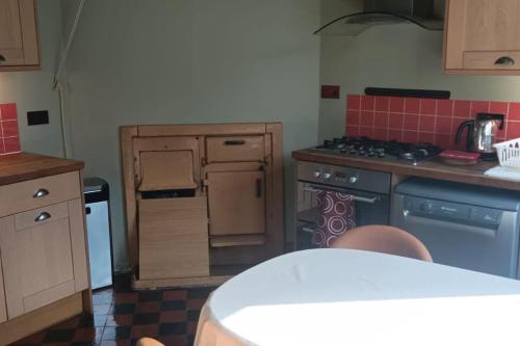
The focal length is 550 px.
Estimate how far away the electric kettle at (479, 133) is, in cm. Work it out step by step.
Opposite edges: (456, 129), (503, 128)
Physical size ~ 25.9 cm
Size in pixels = sqrt((503 - 456)**2 + (129 - 128)**2) = 47 px
Distance from the camera = focal length * physical size / size in pixels = 550 * 25.9 / 47 = 303.1 cm
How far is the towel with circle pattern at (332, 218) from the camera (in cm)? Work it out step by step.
Opposite edges: (327, 190), (327, 246)
Physical size ~ 32.6 cm
Size in pixels = 246 - 190 = 56 px
Distance from the camera = focal length * physical size / size in pixels = 550 * 32.6 / 56 = 320.2 cm
